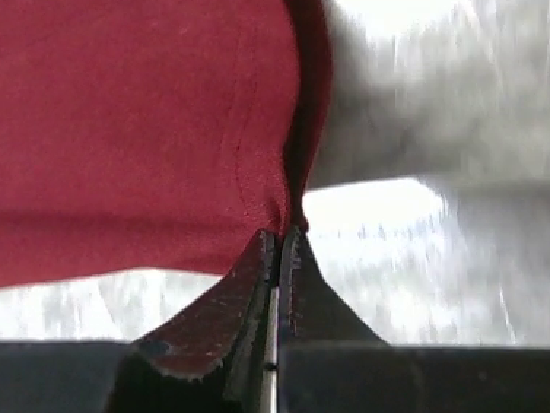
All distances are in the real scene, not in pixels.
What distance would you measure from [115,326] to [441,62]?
194 millimetres

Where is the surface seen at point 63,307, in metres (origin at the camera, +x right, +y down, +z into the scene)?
(-0.104, 0.049, 0.291)

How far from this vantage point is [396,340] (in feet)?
0.638

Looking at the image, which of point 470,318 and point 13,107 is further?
point 13,107

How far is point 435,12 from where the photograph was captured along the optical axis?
0.152 meters

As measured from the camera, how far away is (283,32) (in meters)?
0.174

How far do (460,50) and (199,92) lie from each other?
0.288 ft

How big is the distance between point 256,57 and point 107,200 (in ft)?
0.287

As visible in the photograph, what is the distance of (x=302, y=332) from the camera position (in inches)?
3.30

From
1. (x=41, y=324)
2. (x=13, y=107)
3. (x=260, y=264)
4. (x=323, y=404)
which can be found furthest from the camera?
(x=41, y=324)

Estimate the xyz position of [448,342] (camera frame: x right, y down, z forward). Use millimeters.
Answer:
(56, 43, 184)

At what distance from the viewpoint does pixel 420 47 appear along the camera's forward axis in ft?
0.516

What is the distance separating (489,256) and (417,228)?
0.074 feet

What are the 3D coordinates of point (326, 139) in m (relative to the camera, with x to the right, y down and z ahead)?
(0.016, -0.022, 0.183)

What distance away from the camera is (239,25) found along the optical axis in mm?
181

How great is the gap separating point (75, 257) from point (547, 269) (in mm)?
189

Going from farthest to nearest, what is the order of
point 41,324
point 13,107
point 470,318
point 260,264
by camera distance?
point 41,324, point 13,107, point 470,318, point 260,264

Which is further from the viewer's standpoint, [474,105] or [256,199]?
[256,199]

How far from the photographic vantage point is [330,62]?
0.563ft

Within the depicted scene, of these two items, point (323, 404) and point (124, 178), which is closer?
point (323, 404)

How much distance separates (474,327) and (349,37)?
97 millimetres

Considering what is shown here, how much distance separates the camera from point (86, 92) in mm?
218

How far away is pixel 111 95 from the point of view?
21.2 centimetres
